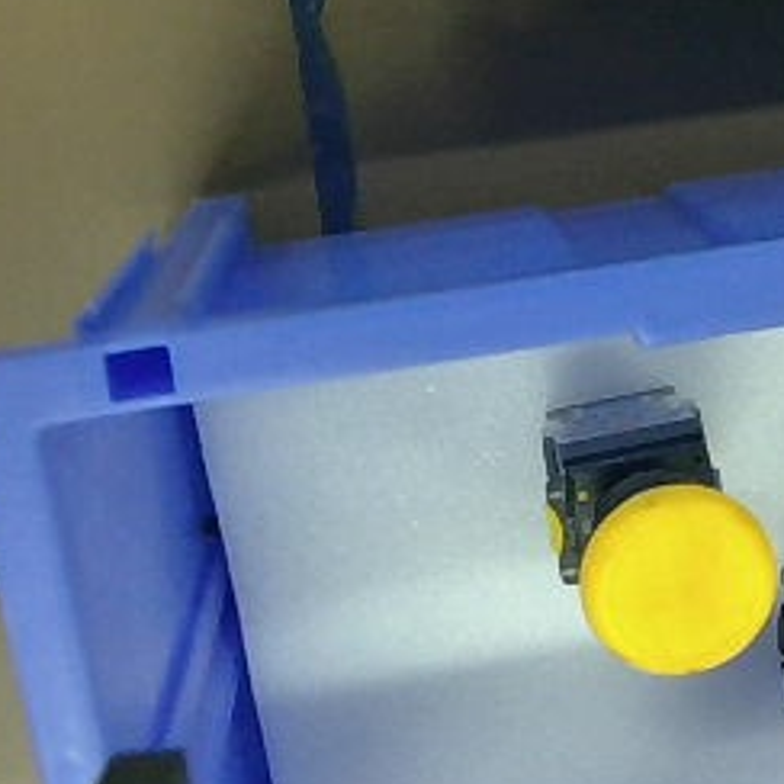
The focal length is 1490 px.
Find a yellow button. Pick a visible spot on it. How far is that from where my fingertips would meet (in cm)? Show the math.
Where the fingertips would meet: pixel (636, 776), depth ≈ 16.0 cm
Yellow button: pixel (682, 567), depth ≈ 30.0 cm
Ahead = object depth − fingertip depth = 30.0 − 16.0 = 14.0 cm
Right of the fingertips ≈ 1.9 cm
Down from the fingertips ≈ 0.8 cm
Distance = √(ahead² + right² + down²) = √(14.0² + 1.9² + 0.8²) = 14.2 cm
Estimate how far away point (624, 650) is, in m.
0.30
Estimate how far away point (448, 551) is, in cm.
36.4
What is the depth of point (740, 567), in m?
0.30
